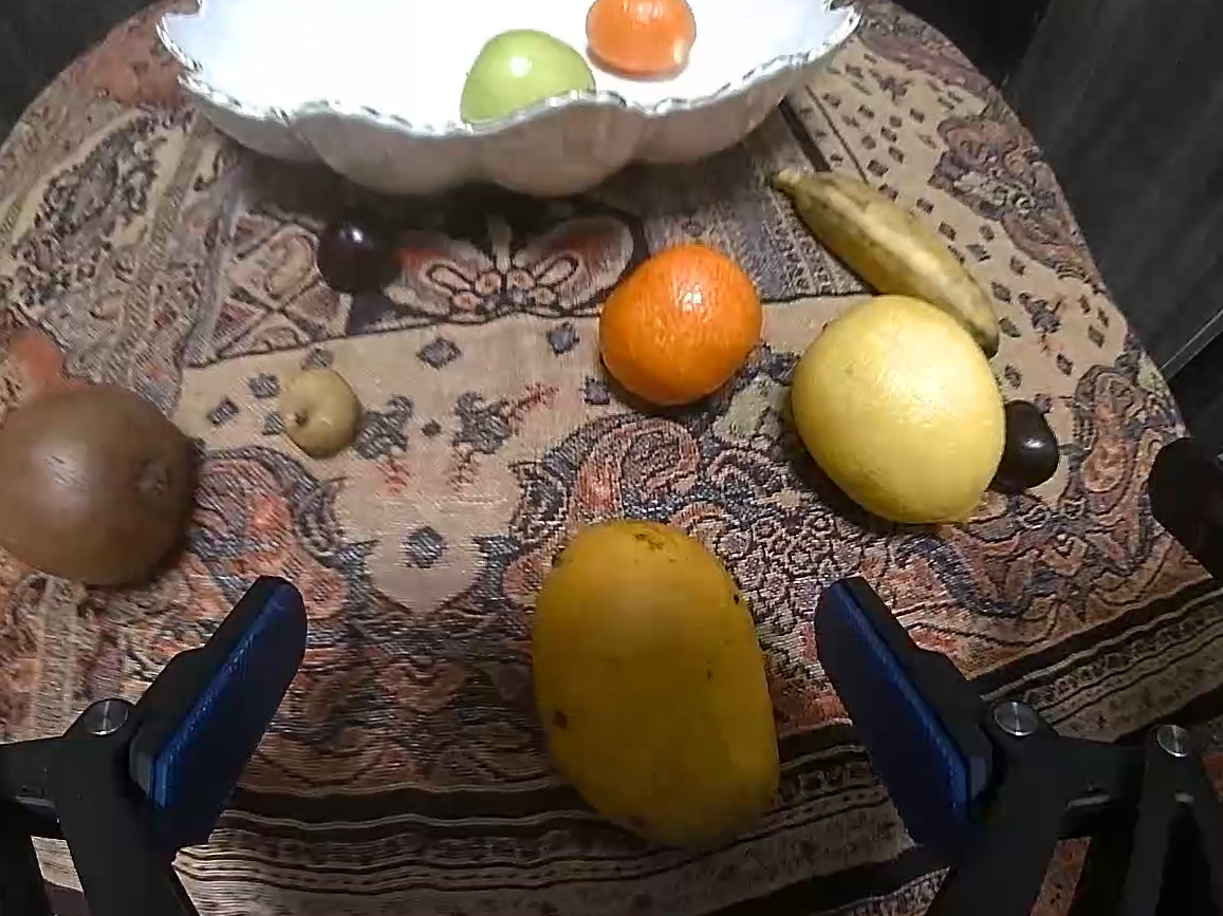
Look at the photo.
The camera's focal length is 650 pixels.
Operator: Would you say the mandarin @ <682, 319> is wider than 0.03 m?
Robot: yes
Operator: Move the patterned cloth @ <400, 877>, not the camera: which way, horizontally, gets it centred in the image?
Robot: right
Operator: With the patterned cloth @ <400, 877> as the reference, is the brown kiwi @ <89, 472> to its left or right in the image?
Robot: left
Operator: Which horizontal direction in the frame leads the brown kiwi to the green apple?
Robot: right
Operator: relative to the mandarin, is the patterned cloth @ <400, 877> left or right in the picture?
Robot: left
